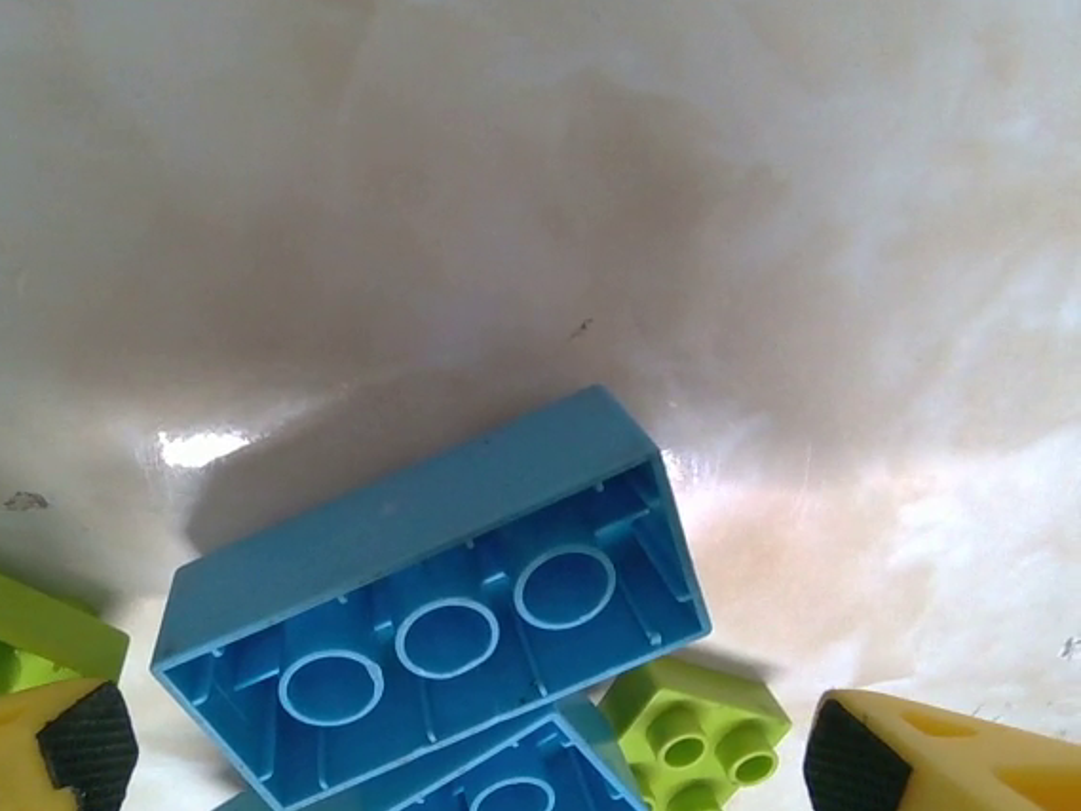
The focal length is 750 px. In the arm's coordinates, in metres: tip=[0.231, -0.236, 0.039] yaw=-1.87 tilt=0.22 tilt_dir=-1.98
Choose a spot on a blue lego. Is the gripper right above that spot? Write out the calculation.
Blue lego: at (437, 595)
Going straight down, the gripper lands at: (457, 688)
Offset right in the picture ~ -0.002 m
Offset up in the picture ~ 0.016 m
Picture right, in the arm's axes = (cos(yaw), sin(yaw)) = (cos(-1.87), sin(-1.87)) = (-0.295, -0.956)
Picture up, in the arm's axes = (-sin(yaw), cos(yaw)) = (0.956, -0.295)
Move = offset right * picture right + offset up * picture up = -0.002 * (-0.295, -0.956) + 0.016 * (0.956, -0.295) = (0.016, -0.003) m
Target = tip + move = (0.231, -0.236) + (0.016, -0.003) = (0.247, -0.239) m
Distance to move = sqrt(0.016**2 + (-0.003)**2) = 0.016 m
Lined up (within 0.02 m)? 0.016 < 0.02, so yes
